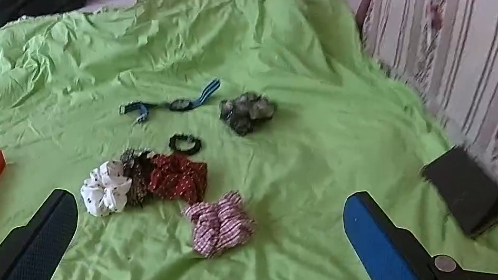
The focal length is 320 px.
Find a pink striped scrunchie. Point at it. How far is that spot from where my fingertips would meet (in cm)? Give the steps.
Where the fingertips would meet: at (213, 186), depth ≈ 12.9 cm
Pink striped scrunchie: at (219, 223), depth ≈ 34.6 cm
Ahead = object depth - fingertip depth = 34.6 - 12.9 = 21.7 cm
Right of the fingertips ≈ 0.9 cm
Down from the fingertips ≈ 10.6 cm
Total distance = √(ahead² + right² + down²) = √(21.7² + 0.9² + 10.6²) = 24.2 cm
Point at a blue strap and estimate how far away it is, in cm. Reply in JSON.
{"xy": [205, 94], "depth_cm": 64.8}
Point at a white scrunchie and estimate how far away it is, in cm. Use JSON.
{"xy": [105, 189], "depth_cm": 39.1}
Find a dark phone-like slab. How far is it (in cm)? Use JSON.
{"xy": [466, 189], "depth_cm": 31.3}
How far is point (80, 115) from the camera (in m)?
0.643
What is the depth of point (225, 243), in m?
0.319
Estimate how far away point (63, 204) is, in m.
0.092
